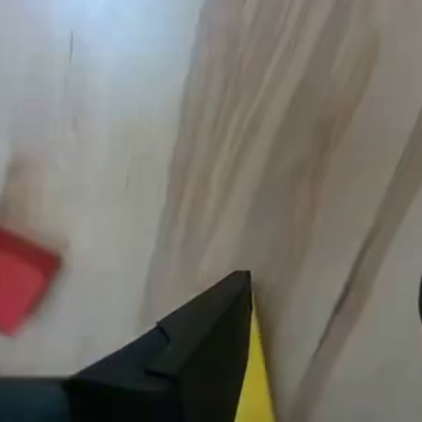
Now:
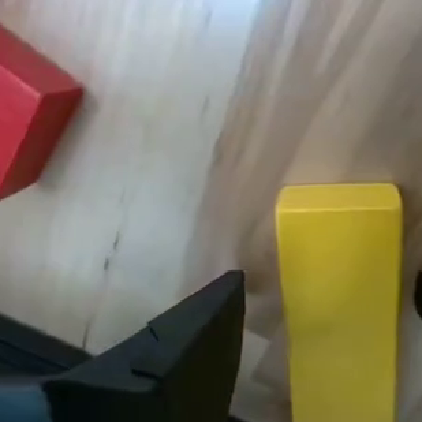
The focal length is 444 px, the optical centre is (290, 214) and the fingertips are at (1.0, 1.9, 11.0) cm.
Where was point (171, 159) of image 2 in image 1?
[119, 288]
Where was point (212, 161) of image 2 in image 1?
[145, 285]
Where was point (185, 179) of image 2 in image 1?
[127, 299]
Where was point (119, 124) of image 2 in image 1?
[84, 275]
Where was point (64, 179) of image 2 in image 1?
[50, 312]
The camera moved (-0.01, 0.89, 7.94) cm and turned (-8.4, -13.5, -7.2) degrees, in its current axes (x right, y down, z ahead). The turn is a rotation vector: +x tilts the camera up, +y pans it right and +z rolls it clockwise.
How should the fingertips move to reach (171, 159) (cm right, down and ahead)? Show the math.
Match in image 1: (119, 288)
Lens distortion: small
With the camera's turn undone = (119, 288) rotated by (8.4, 13.5, 7.2) degrees = (229, 206)
Shift in x = 229 − 171 = 58 px
Pixels from centre = 229 − 290 = -61 px
Depth = (focal length × move right − pixels from centre × move ahead) ÷ shift = (444 × (-0.01) − (-61) × 7.94) ÷ 58 = (-4.44 − (-484.34)) ÷ 58 = 479.9 ÷ 58 = 8.3 cm
Right of the camera = (x − centre x) × depth ÷ focal length = (171 − 290) × 8.3 ÷ 444 = -2.2 cm
Down from the camera = (y − centre y) × depth ÷ focal length = (159 − 214) × 8.3 ÷ 444 = -1.0 cm
From the fingertips = (right, down, depth) − fingertips = (-2.2, -1.0, 8.3) − (1.0, 1.9, 11.0) = (-3.2, -2.9, -2.7) cm
Is that point where the fingertips would close? no
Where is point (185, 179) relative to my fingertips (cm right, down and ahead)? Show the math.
Match in image 1: (127, 299)
Lens distortion: small
With the camera's turn undone = (127, 299) rotated by (8.4, 13.5, 7.2) degrees = (235, 217)
Shift in x = 235 − 185 = 50 px
Pixels from centre = 235 − 290 = -55 px
Depth = (focal length × move right − pixels from centre × move ahead) ÷ shift = (444 × (-0.01) − (-55) × 7.94) ÷ 50 = (-4.44 − (-436.7)) ÷ 50 = 432.26 ÷ 50 = 8.6 cm
Right of the camera = (x − centre x) × depth ÷ focal length = (185 − 290) × 8.6 ÷ 444 = -2.0 cm
Down from the camera = (y − centre y) × depth ÷ focal length = (179 − 214) × 8.6 ÷ 444 = -0.7 cm
From the fingertips = (right, down, depth) − fingertips = (-2.0, -0.7, 8.6) − (1.0, 1.9, 11.0) = (-3.0, -2.6, -2.4) cm
Is that point where the fingertips would close? no
